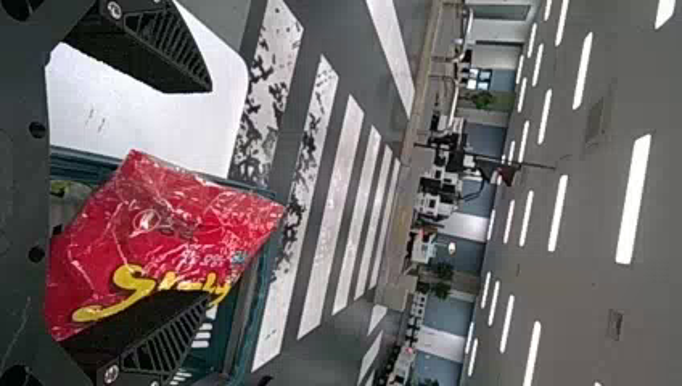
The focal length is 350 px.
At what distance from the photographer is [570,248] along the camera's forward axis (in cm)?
475.8

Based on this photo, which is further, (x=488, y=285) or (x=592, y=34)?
(x=488, y=285)

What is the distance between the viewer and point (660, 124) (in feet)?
10.35

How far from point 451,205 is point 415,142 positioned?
146.59 inches

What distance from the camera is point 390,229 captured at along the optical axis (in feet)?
21.28

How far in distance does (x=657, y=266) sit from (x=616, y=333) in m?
0.79

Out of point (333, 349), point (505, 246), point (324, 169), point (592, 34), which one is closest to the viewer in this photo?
point (324, 169)

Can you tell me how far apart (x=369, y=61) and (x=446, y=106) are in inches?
276.66

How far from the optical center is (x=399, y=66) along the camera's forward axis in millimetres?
4805

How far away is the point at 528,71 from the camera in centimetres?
1120.4

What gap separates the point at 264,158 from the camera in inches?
79.47

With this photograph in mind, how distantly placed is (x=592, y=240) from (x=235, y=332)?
485.3 cm

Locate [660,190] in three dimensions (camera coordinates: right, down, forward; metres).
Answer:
(2.718, -0.007, 2.945)

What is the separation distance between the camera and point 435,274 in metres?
13.17

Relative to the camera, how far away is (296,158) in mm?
2398

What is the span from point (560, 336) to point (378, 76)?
4.04 metres

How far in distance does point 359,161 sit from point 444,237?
34.033 feet

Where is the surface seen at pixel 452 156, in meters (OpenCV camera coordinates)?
(3.070, -0.953, 9.599)

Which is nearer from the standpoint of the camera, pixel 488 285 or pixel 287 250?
pixel 287 250

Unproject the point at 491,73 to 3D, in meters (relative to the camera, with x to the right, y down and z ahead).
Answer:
(5.785, -4.562, 13.373)

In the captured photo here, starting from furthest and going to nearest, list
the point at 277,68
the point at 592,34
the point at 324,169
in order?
the point at 592,34 → the point at 324,169 → the point at 277,68

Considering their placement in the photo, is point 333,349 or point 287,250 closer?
point 287,250

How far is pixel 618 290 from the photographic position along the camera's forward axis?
10.790ft
